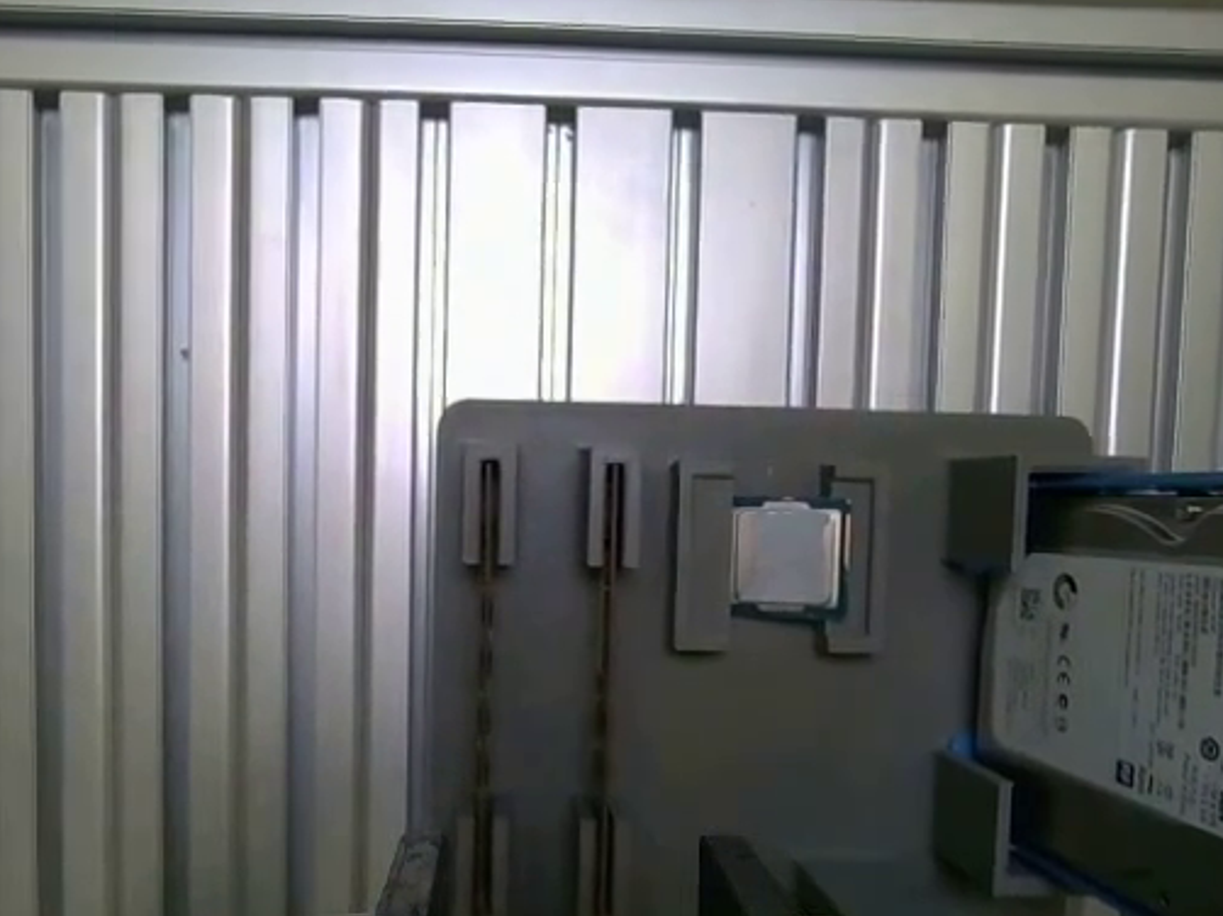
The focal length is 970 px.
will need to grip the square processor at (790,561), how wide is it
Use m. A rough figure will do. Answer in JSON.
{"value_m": 0.03}

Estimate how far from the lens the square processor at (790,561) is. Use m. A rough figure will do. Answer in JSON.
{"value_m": 0.29}

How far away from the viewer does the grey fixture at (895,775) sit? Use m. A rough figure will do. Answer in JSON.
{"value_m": 0.30}

